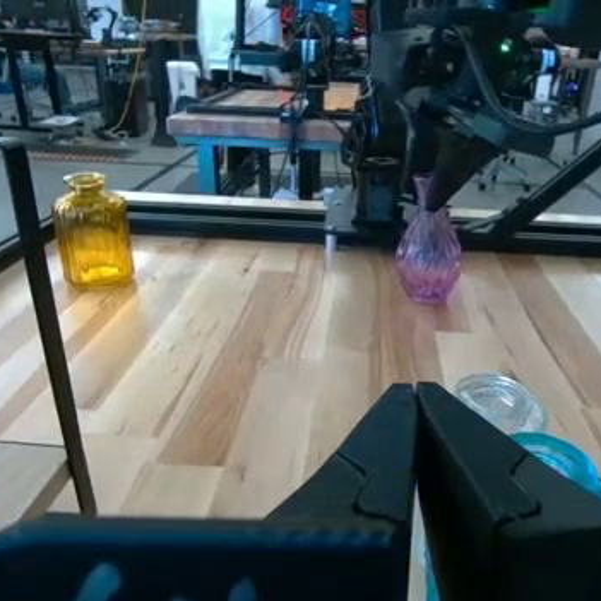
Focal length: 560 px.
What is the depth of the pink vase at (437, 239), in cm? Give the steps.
Real span ~ 5.1 cm
Opposite edges: (402, 237), (457, 241)
Span in the image = sqrt((457 - 402)**2 + (241 - 237)**2) = 55 px
Distance = focal length * real span / span in the image = 560 * 5.1 / 55 = 51.9 cm
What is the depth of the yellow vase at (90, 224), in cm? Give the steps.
Real span ~ 10.0 cm
Opposite edges: (84, 174), (99, 284)
Span in the image = sqrt((99 - 84)**2 + (284 - 174)**2) = 111 px
Distance = focal length * real span / span in the image = 560 * 10.0 / 111 = 50.5 cm
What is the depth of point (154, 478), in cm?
29.8
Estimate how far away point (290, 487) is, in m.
0.30
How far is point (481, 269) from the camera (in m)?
0.60
